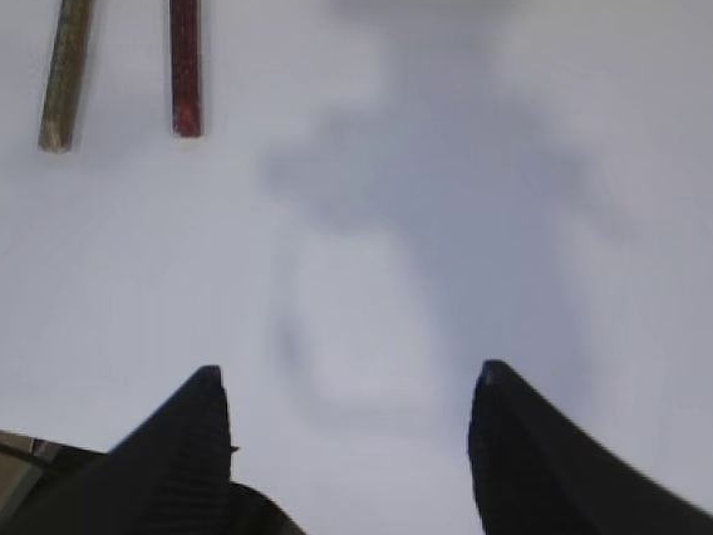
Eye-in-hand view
[INFO] nearest pick (the spot at 220,389, the gold pen at 68,62): spot at 220,389
[INFO] camera-to-spot at 136,354 distance (mm): 338
[INFO] the gold pen at 68,62–the spot at 118,317 distance (mm): 138
[INFO] depth to the spot at 352,123 (mm): 326
[INFO] camera range to the spot at 118,317 (mm): 338
[INFO] range to the spot at 389,123 (mm): 325
[INFO] distance from camera to the spot at 89,528 (mm): 69
[INFO] lens-to-spot at 628,263 distance (mm): 319
